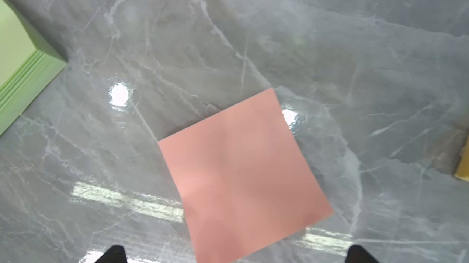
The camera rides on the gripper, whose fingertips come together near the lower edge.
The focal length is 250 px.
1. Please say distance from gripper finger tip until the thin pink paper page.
5.8 centimeters
